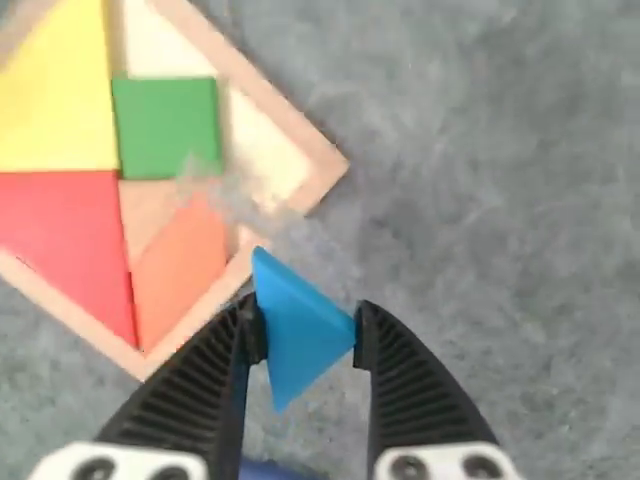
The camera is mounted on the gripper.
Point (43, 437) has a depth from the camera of 19.1 cm.
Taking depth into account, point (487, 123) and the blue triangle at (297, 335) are 12.8 cm apart.
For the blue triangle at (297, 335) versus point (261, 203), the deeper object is point (261, 203).
